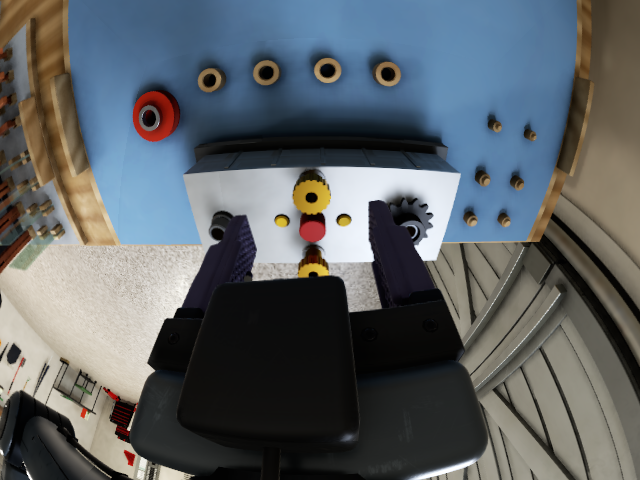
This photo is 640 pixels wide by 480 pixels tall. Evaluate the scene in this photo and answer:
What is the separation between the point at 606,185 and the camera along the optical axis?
0.994ft

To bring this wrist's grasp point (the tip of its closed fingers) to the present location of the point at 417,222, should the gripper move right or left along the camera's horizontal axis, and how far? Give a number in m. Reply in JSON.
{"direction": "right", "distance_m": 0.086}

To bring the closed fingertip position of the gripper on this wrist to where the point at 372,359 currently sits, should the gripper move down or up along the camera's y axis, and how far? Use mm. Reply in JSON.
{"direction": "down", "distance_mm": 39}

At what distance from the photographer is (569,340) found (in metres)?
0.367

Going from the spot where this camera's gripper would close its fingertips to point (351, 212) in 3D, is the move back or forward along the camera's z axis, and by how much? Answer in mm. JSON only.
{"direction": "forward", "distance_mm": 61}

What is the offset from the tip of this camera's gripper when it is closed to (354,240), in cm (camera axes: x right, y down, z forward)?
(3.9, 0.9, 7.9)

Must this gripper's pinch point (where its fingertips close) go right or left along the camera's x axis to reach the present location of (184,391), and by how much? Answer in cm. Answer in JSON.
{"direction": "left", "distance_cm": 1.7}

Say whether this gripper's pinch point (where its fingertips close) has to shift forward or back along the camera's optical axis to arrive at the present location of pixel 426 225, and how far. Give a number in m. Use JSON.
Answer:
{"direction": "forward", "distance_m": 0.057}

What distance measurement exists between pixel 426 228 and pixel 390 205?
44 millimetres

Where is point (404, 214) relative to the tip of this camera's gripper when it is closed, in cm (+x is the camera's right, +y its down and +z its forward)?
(7.7, -1.3, 4.9)

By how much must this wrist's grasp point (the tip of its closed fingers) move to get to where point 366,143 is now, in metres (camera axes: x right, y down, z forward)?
(0.052, -0.085, 0.077)

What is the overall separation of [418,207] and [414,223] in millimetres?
16

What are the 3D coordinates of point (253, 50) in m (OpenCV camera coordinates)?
(-0.062, -0.178, 0.191)

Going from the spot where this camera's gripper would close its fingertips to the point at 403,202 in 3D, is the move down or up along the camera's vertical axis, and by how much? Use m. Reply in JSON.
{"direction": "up", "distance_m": 0.022}

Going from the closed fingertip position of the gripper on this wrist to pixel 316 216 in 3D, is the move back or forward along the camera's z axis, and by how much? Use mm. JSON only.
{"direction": "forward", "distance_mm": 51}

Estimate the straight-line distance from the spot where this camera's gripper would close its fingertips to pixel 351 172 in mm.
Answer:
68

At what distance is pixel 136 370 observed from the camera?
104.57 inches

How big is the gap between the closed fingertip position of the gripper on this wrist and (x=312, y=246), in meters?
0.081

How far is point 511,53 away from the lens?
17.4 centimetres

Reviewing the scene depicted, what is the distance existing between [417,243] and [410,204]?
3.5 centimetres
